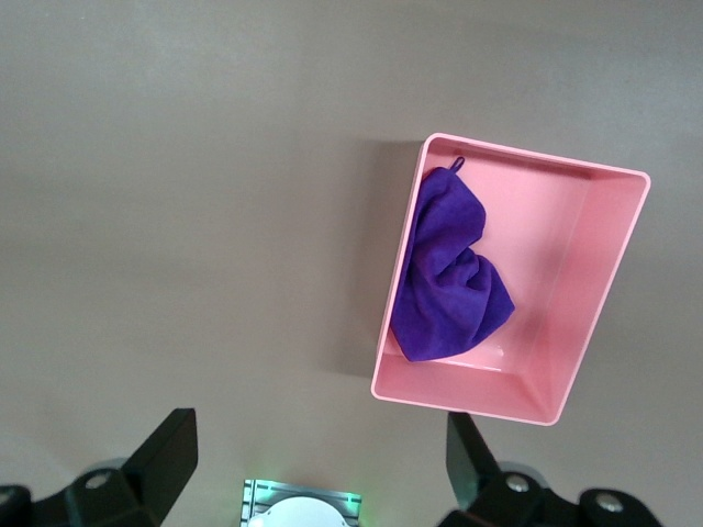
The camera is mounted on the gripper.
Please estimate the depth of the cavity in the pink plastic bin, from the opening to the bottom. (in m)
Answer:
0.10
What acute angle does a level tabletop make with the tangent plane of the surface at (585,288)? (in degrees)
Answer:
90
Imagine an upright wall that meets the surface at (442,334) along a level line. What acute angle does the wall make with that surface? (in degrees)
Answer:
84
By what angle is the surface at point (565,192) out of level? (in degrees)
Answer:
1
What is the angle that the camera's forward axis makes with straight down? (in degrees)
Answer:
18
